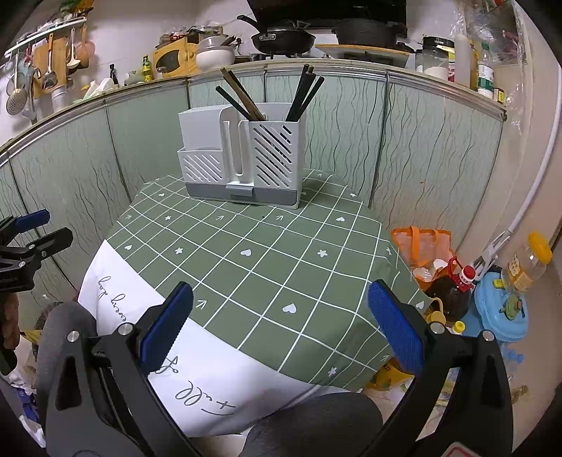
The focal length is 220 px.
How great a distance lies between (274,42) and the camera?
2.419 feet

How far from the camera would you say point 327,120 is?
688mm

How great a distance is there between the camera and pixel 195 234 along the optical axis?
0.34 metres

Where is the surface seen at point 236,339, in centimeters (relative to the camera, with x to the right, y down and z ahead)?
(-4.6, 12.4, 20.7)

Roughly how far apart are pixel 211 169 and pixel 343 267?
291mm

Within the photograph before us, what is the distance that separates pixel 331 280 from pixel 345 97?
623 mm

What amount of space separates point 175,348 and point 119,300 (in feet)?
0.40

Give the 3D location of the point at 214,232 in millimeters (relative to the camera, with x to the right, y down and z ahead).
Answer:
(-108, 13, 350)

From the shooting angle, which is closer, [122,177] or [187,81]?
[122,177]

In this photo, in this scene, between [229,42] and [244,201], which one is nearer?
[244,201]

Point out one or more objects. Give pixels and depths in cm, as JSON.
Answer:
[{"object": "holder", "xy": [242, 158], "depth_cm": 36.5}, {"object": "counter", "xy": [266, 253], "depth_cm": 31.0}]

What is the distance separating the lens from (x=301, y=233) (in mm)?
345

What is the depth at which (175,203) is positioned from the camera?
16.90 inches

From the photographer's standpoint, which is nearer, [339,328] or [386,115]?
[339,328]

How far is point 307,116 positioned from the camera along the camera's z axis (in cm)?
71.2

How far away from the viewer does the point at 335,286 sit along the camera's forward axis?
26.0 cm

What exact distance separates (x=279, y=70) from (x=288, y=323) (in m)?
0.80

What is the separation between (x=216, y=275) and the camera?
278mm
